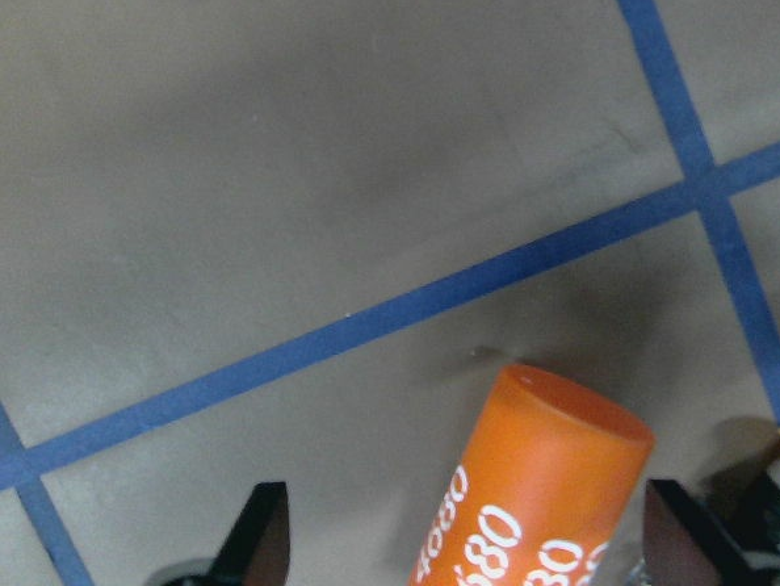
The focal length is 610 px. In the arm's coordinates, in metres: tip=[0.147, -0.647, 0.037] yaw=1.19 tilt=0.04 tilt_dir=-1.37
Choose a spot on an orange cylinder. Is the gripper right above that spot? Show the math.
Orange cylinder: at (556, 455)
Going straight down, the gripper lands at: (470, 491)
Offset right in the picture: about 0.020 m
Offset up in the picture: about 0.014 m
Picture right, in the arm's axes = (cos(yaw), sin(yaw)) = (cos(1.19), sin(1.19)) = (0.372, 0.928)
Picture up, in the arm's axes = (-sin(yaw), cos(yaw)) = (-0.928, 0.372)
Move = offset right * picture right + offset up * picture up = 0.020 * (0.372, 0.928) + 0.014 * (-0.928, 0.372) = (-0.006, 0.024) m
Target = tip + move = (0.147, -0.647) + (-0.006, 0.024) = (0.141, -0.623) m
Length of the move = sqrt((-0.006)^2 + 0.024^2) = 0.025 m
Lined up (within 0.02 m)? 0.025 >= 0.02, so no
